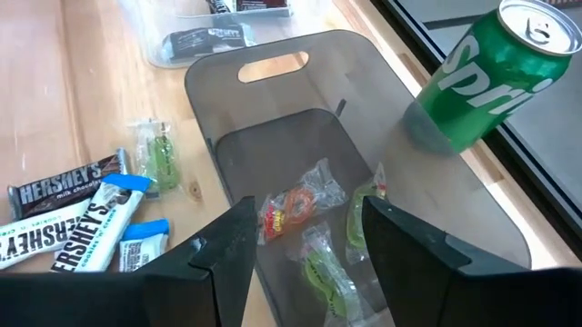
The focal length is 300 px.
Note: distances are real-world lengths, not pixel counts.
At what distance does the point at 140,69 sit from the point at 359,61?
20.2 centimetres

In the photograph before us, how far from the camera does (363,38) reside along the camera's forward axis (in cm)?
21.8

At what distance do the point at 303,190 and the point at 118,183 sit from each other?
13.2 cm

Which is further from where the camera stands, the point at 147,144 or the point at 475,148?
the point at 475,148

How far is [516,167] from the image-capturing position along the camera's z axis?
27.3cm

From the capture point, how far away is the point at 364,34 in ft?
1.14

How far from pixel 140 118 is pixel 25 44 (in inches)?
5.51

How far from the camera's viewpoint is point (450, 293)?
0.06 metres

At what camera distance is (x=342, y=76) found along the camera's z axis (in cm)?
24.8

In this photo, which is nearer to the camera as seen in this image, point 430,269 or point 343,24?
point 430,269

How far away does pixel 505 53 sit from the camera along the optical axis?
183 millimetres

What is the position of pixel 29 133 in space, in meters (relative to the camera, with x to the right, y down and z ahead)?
(-0.206, -0.022, 0.232)

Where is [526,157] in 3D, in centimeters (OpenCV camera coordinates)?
(21.6, -0.3, 26.7)

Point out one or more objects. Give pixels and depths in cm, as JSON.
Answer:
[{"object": "green can", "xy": [482, 77], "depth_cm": 19.6}]

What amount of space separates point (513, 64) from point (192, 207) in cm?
23.6

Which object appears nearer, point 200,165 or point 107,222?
point 107,222

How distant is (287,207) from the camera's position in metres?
0.22

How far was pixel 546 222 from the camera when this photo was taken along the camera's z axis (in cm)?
25.7
